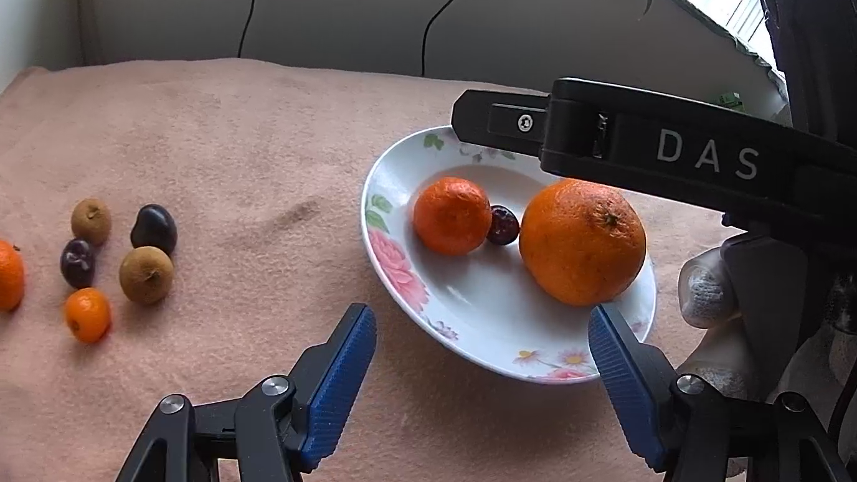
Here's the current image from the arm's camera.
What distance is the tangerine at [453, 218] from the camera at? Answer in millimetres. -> About 194 mm from the camera.
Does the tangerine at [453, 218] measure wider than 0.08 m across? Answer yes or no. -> no
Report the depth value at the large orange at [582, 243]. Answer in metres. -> I'd estimate 0.185 m.
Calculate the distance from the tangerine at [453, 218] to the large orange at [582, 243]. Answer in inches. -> Best guess: 2.6 in.
